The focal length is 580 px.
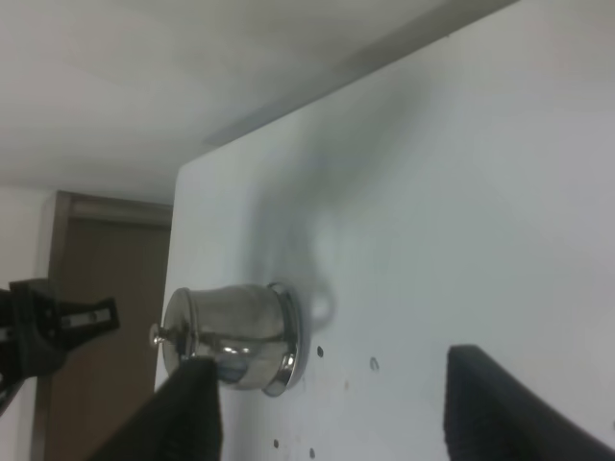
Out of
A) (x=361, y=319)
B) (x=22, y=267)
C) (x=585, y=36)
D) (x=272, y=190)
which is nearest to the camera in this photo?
(x=585, y=36)

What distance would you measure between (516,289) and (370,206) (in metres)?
0.15

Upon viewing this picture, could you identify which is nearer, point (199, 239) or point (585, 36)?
point (585, 36)

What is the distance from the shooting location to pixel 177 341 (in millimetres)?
428

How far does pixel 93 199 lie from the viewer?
1024mm

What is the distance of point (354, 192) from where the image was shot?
44.7 cm

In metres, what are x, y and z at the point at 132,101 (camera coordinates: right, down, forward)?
(-0.178, -0.136, 0.597)

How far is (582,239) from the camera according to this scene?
0.27 m

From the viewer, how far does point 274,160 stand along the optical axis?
587 millimetres

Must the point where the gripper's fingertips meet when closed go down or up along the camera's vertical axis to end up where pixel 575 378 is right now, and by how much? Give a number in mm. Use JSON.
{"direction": "down", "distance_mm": 34}

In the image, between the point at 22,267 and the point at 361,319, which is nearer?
the point at 361,319

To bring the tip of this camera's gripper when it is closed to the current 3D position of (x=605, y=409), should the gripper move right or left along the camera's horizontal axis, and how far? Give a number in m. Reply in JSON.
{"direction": "right", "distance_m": 0.123}

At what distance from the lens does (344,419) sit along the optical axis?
16.58 inches

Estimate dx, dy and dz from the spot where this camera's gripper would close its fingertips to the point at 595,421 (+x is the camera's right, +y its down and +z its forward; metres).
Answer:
(0.120, 0.050, 0.133)

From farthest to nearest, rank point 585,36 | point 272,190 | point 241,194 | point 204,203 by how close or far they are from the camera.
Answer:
point 204,203 > point 241,194 > point 272,190 > point 585,36

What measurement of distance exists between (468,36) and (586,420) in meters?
0.23

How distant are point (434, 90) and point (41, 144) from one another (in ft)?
1.83

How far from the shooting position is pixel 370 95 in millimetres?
442

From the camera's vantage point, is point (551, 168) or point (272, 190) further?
point (272, 190)

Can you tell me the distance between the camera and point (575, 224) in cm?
27.3

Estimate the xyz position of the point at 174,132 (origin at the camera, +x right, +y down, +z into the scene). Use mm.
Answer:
(-154, -120, 683)

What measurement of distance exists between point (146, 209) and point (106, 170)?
0.22 m

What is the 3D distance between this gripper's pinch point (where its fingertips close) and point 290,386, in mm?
367

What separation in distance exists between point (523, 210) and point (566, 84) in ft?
0.21

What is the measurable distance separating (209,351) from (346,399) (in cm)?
10.6

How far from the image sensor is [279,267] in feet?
1.79

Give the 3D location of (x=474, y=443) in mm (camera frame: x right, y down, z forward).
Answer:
(29, 36, 102)
